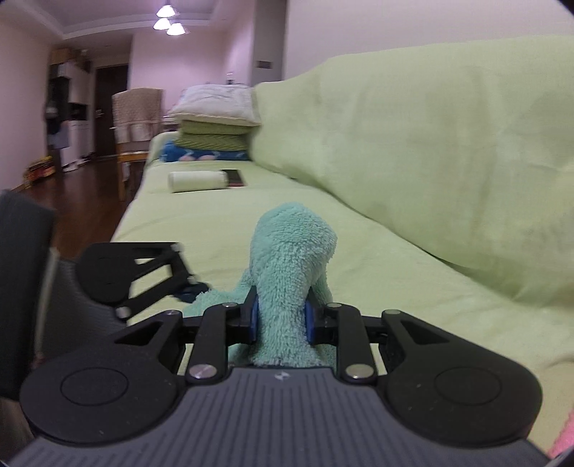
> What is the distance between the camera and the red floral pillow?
No red floral pillow in view.
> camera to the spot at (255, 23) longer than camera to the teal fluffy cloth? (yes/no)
Yes.
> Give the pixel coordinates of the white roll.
(197, 181)
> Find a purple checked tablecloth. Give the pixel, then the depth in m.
Not in frame.
